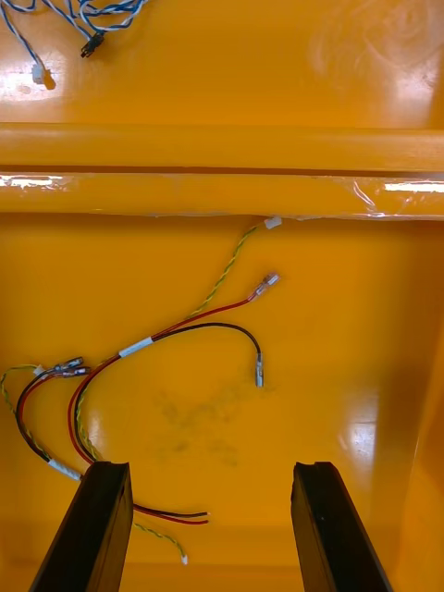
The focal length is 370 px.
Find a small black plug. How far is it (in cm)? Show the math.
Pixel: (94, 42)
Edge pixels: (81, 55), (103, 33)
Apparent span = sqrt((103 - 81)^2 + (55 - 33)^2) = 31 px
Physical span: about 1.5 cm
Depth = focal length * physical span / apparent span = 370 * 1.5 / 31 = 17.9 cm
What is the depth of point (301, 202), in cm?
14.1
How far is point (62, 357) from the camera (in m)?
0.23
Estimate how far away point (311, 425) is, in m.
0.24
